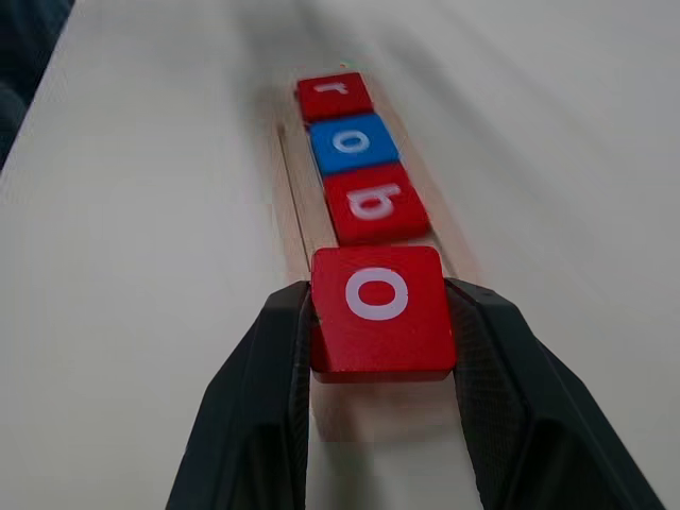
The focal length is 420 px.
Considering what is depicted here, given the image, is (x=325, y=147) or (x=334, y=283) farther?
(x=325, y=147)

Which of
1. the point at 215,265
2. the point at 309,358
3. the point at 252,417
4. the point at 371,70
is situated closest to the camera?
the point at 252,417

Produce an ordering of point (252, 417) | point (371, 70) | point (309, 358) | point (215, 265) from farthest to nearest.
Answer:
1. point (371, 70)
2. point (215, 265)
3. point (309, 358)
4. point (252, 417)

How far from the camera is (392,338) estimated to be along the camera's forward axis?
0.295 ft

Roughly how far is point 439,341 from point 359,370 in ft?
0.060

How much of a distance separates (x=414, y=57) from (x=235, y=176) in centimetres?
13.5

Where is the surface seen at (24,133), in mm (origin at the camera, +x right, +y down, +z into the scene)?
(-168, -66, 225)

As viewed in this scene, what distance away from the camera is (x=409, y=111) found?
0.699ft

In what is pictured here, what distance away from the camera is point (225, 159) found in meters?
0.197

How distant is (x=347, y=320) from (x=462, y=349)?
0.081 ft

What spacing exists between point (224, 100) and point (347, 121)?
89mm

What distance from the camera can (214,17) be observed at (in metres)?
0.291

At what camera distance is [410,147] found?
0.638 ft

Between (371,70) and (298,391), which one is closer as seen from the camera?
(298,391)

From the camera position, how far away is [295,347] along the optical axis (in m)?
0.070

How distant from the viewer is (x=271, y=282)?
6.07 inches

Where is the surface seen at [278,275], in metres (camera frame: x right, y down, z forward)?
(-0.021, 0.008, 0.155)

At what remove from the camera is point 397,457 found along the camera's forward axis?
11.1 centimetres

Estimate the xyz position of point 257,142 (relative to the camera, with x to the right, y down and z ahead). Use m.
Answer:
(-0.037, -0.054, 0.202)

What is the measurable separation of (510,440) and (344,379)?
0.037 metres

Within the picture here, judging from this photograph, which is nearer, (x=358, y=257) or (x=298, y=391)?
(x=298, y=391)

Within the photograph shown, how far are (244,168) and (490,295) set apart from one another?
0.138 meters

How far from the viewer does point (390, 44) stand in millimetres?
257
